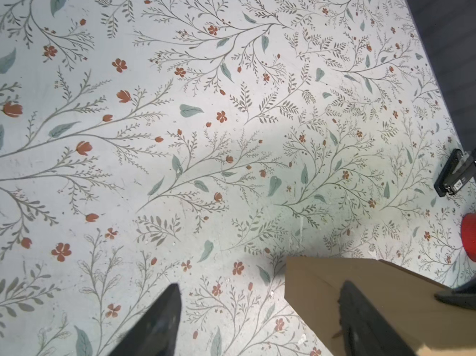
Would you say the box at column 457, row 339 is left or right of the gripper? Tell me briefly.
Going by the photo, right.
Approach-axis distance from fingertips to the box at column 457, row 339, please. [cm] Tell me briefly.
About 2.2 cm along the axis.
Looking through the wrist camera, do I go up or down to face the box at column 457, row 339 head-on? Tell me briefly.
Move down in the image.
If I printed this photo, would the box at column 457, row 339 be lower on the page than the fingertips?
Yes.
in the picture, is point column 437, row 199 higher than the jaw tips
Yes.
